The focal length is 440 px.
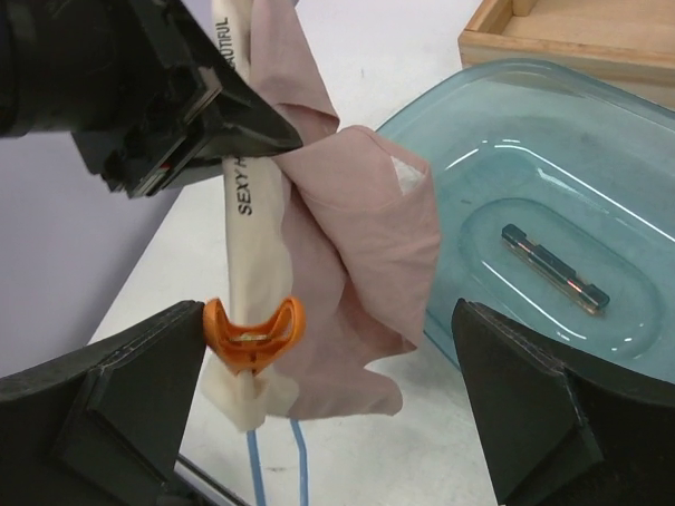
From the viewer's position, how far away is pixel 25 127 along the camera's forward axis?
0.145 metres

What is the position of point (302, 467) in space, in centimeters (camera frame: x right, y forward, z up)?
(-3.1, 38.9, -19.1)

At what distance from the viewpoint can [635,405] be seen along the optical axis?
63 mm

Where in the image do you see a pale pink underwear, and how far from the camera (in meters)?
(359, 235), 0.251 meters

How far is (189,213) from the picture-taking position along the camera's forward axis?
592mm

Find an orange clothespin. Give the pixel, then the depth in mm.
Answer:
(254,332), 160 mm

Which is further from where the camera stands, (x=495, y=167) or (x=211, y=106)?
(x=495, y=167)

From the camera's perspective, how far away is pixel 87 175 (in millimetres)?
515

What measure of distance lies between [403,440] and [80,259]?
43.5cm

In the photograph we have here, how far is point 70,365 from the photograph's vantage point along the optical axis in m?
0.085

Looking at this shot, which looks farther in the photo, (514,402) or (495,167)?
(495,167)

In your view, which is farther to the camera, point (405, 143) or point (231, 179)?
point (405, 143)

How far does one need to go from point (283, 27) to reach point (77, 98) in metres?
0.140

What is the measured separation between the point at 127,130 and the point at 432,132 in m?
0.332

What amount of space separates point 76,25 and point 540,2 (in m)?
0.542

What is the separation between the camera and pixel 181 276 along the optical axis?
0.546 m

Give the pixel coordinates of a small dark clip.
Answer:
(556,269)

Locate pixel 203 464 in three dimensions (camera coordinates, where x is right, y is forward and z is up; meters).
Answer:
(-0.131, 0.426, -0.207)

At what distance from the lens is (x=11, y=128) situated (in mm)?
142

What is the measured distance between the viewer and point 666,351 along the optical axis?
1.071ft
